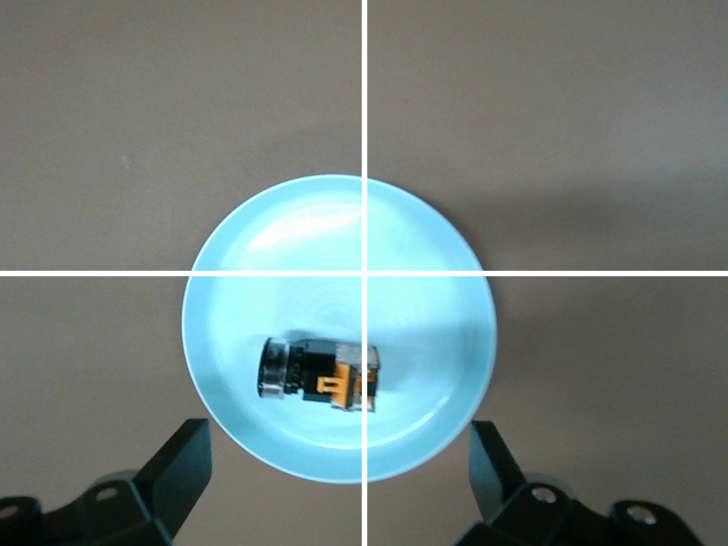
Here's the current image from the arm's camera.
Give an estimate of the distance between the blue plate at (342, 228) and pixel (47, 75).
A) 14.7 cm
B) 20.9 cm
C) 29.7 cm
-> B
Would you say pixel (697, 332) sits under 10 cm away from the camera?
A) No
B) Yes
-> A
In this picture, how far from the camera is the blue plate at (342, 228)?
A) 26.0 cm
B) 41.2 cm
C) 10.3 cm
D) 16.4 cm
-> A
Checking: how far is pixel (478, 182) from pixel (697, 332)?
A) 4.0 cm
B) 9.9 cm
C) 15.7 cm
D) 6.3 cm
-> C
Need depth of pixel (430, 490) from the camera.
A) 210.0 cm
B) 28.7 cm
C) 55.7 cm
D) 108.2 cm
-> B
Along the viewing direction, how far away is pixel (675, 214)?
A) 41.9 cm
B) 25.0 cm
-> B
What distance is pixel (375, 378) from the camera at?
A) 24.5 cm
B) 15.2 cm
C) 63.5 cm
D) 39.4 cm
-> A
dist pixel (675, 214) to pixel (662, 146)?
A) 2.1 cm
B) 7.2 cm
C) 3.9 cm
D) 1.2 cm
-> C
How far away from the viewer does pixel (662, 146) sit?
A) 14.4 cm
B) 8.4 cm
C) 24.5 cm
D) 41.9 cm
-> C
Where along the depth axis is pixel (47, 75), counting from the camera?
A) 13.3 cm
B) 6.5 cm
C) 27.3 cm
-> C
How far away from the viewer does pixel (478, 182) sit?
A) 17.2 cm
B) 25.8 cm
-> B
